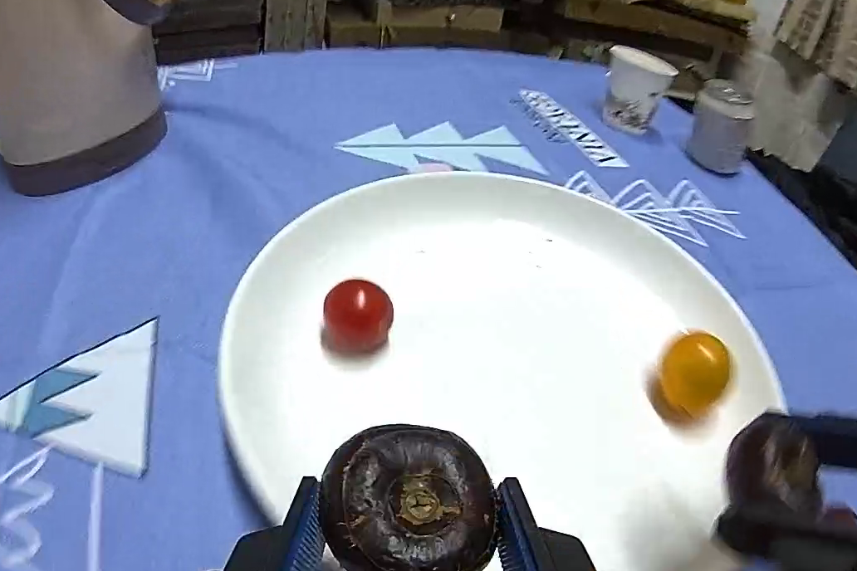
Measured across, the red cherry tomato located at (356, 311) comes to 2.9 cm.
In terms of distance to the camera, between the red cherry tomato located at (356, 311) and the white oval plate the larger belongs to the white oval plate.
